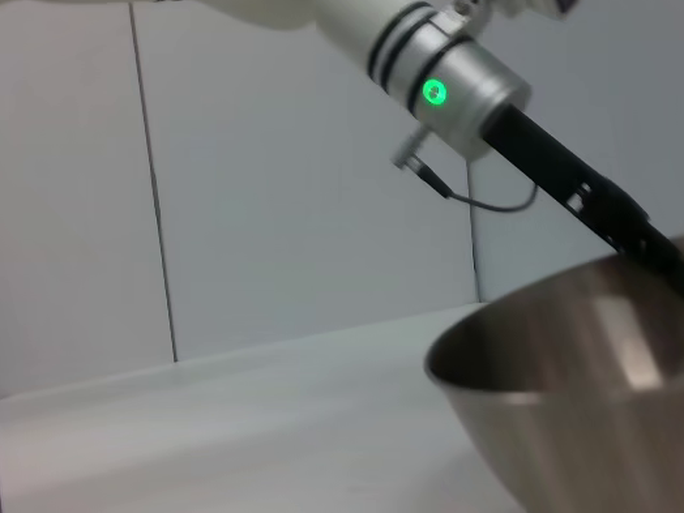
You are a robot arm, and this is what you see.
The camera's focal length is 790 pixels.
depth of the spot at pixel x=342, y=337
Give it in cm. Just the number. 91.9
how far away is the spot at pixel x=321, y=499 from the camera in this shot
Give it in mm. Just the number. 472
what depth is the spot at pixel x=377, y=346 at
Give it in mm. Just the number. 854
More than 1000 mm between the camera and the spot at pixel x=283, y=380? No
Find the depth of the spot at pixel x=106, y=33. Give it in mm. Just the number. 818
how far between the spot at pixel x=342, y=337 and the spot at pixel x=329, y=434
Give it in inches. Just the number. 13.1
